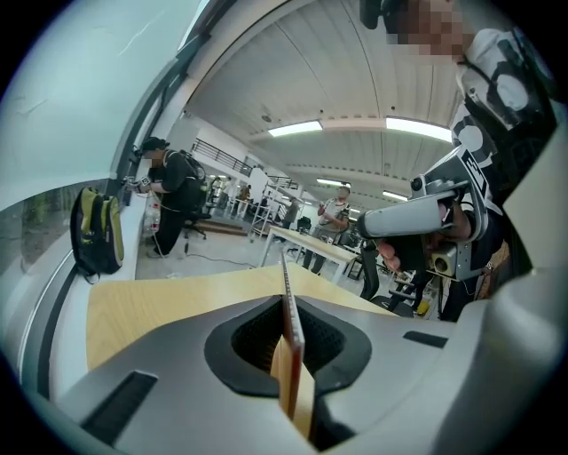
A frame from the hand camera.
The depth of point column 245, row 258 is 2246 millimetres.
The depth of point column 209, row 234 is 2667 millimetres.
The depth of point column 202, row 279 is 252 millimetres.
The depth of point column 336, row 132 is 2170 millimetres.
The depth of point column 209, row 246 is 2115 millimetres.
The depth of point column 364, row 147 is 2247 millimetres.
